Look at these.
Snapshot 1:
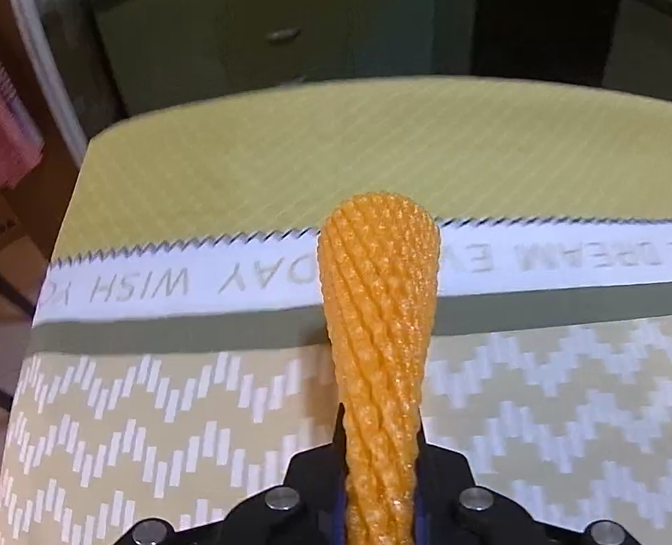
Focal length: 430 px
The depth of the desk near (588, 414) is 153 mm.
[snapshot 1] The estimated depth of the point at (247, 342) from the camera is 196 mm.
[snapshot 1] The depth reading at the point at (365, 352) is 107 mm.
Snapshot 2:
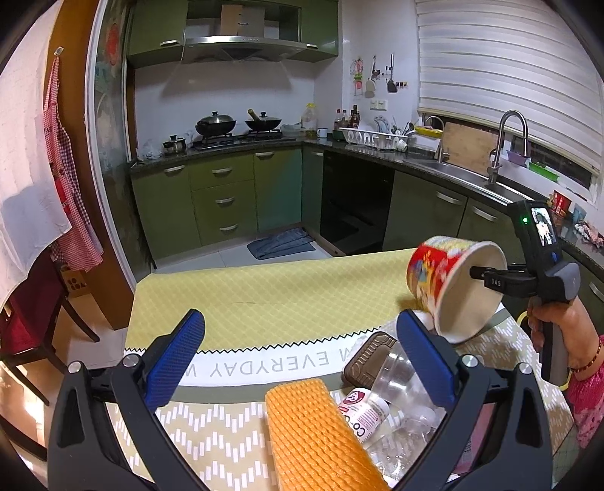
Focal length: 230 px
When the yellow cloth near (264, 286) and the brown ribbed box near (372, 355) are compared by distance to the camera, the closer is the brown ribbed box.
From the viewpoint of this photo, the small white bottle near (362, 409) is 159 mm away.
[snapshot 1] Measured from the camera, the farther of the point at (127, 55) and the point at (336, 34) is the point at (336, 34).
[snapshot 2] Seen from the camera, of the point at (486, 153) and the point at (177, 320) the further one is the point at (486, 153).
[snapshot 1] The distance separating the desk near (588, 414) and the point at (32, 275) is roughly 1722 mm.
